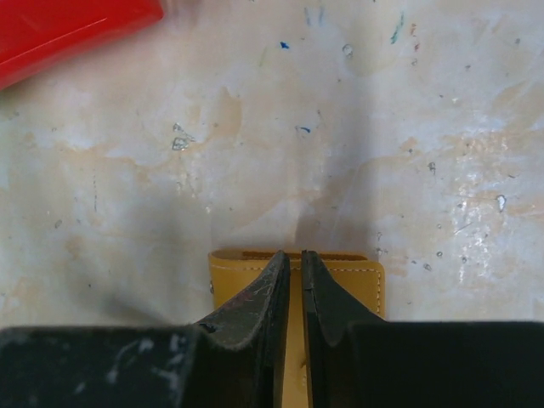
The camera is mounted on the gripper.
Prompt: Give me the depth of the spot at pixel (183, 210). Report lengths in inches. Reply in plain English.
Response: The spot at pixel (183, 210) is at a depth of 7.1in.

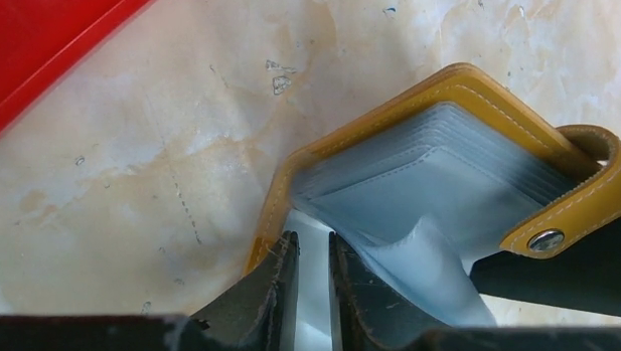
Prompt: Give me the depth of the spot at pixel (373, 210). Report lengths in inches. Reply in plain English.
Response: The spot at pixel (373, 210) is at a depth of 5.5in.

